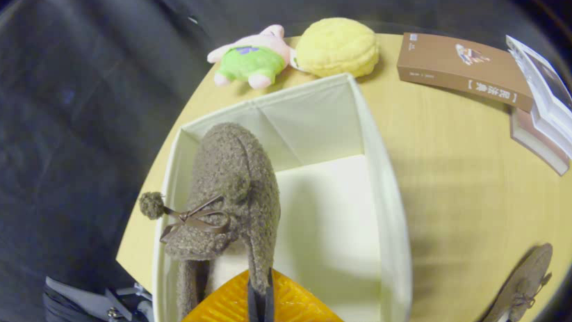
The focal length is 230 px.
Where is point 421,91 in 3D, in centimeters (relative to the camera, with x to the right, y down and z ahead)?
(25.3, -15.5, 35.3)

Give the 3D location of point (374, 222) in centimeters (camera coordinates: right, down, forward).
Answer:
(11.5, 8.5, 26.4)

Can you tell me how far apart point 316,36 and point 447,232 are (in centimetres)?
42.3

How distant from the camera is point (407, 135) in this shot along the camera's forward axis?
31.9 centimetres

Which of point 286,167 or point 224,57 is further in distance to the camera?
point 224,57

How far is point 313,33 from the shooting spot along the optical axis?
383 millimetres

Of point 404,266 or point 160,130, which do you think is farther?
point 160,130

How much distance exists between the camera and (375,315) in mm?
192

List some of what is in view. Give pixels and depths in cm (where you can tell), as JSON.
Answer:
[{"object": "wooden table", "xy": [461, 155]}, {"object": "yellow bun-shaped plush", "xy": [337, 47], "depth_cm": 35.0}, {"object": "open white storage box", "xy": [390, 225]}, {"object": "brown book", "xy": [461, 67]}, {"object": "fuzzy brown shoe", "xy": [227, 203]}]

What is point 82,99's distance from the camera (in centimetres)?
54.0

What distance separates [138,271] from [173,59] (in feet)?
3.019

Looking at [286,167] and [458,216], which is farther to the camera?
[286,167]

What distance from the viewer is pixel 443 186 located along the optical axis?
25.7cm

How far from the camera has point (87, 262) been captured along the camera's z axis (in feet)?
1.839

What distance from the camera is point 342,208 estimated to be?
0.955 ft

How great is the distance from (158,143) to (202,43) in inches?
22.26

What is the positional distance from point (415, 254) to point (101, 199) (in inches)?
38.81

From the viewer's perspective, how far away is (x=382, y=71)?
414mm
